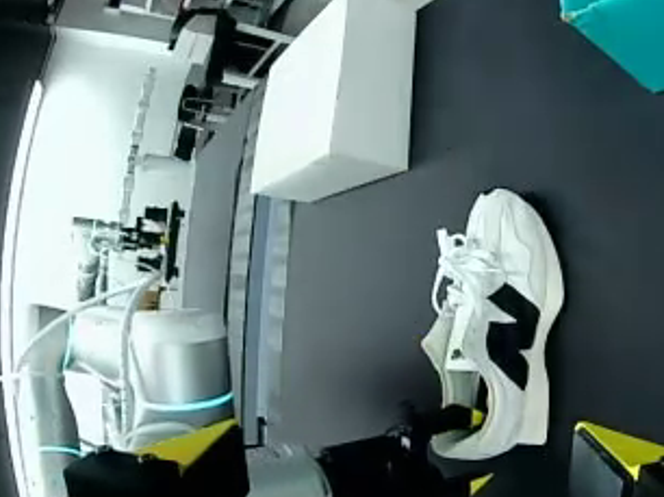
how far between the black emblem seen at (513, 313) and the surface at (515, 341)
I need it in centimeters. About 2.9 cm.
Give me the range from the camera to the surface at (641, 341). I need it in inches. It's about 13.3 in away.
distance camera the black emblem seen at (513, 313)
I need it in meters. I'd say 0.424 m.
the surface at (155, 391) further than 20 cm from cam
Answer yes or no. yes
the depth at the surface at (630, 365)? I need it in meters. 0.346 m from the camera.
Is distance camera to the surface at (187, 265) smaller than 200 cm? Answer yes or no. no
